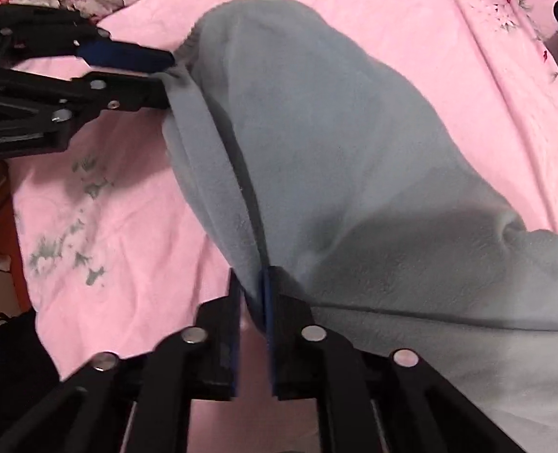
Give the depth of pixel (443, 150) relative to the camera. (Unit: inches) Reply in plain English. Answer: Measured from the camera, pixel (443, 150) is 5.4 inches away.
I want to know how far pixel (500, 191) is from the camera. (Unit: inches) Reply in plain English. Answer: The range from the camera to pixel (500, 191) is 6.0 inches.
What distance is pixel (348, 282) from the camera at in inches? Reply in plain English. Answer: The estimated depth of pixel (348, 282) from the camera is 5.0 inches.
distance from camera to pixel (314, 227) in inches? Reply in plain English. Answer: In this image, the depth of pixel (314, 227) is roughly 5.2 inches.
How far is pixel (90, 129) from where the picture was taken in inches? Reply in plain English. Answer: Pixel (90, 129) lies at roughly 6.3 inches from the camera.
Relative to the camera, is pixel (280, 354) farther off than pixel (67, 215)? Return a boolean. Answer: False
